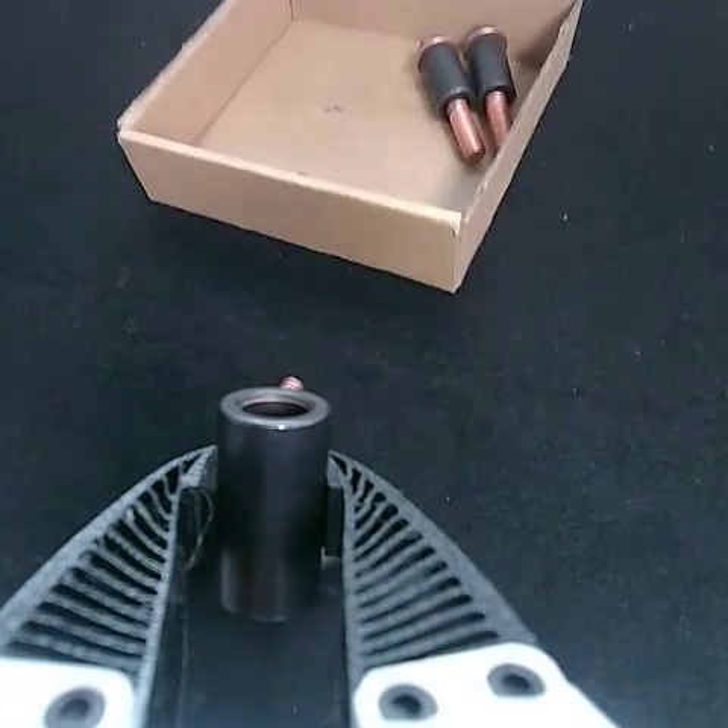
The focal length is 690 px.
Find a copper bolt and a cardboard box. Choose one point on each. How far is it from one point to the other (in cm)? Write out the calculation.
Copper bolt: pixel (464, 128), depth ~ 30.7 cm
Cardboard box: pixel (288, 128), depth ~ 35.0 cm
Gap across the image ~ 7.9 cm
Depth gap = 35.0 - 30.7 = 4.3 cm
Total distance = sqrt(gap across the image**2 + depth gap**2) = sqrt(7.9**2 + 4.3**2) = 9.0 cm
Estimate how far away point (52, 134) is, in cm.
38.6
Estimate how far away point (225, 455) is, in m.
0.122
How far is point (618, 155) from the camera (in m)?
0.307
